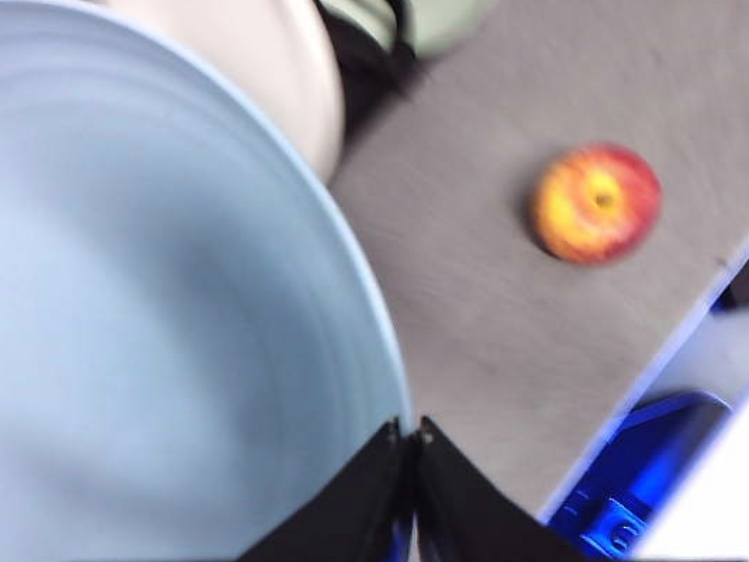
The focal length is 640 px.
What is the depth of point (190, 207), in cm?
16.9
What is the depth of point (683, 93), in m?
0.447
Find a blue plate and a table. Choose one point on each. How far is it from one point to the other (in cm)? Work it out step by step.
Blue plate: pixel (133, 337), depth ≈ 18.3 cm
Table: pixel (511, 324), depth ≈ 41.2 cm
Difference across the image ≈ 14.5 cm
Depth difference = 41.2 − 18.3 = 22.9 cm
Total distance = √(difference across the image² + depth difference²) = √(14.5² + 22.9²) = 27.1 cm
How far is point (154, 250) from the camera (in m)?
0.177
